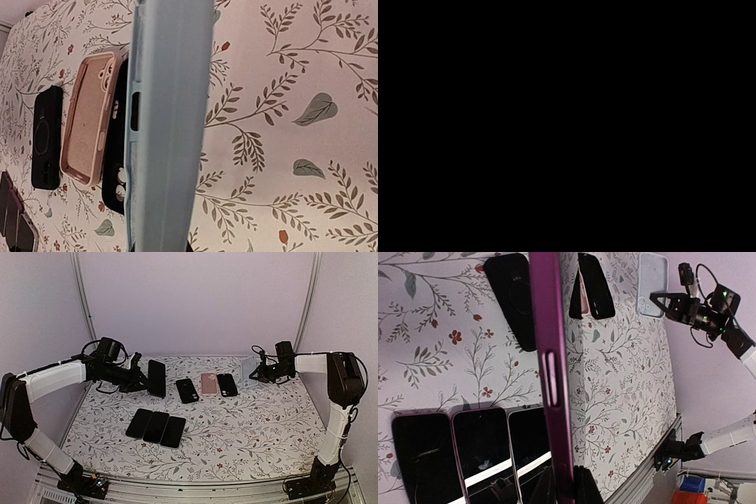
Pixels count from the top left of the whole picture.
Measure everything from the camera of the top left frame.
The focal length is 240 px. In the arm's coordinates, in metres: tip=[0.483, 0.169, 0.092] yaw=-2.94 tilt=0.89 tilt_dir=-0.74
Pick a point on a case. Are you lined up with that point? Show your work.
Case: at (167, 95)
Spot straight below the gripper: (228, 213)
Error right in the picture ≈ 0.037 m, ignoring height (the point only appears left of the landing spot because of the viewpoint)
Error up in the picture ≈ 0.045 m
Picture right, in the arm's axes = (cos(yaw), sin(yaw)) = (cos(-2.94), sin(-2.94)) = (-0.980, -0.200)
Picture up, in the arm's axes = (-sin(yaw), cos(yaw)) = (0.200, -0.980)
Move = error right × picture right + error up × picture up = 0.037 × (-0.980, -0.200) + 0.045 × (0.200, -0.980) = (-0.027, -0.052) m
Target = tip + move = (0.483, 0.169) + (-0.027, -0.052) = (0.456, 0.117) m
Distance to move = √((-0.027)² + (-0.052)²) = 0.059 m
Lined up (within 0.02 m)? 0.059 ≥ 0.02, so no
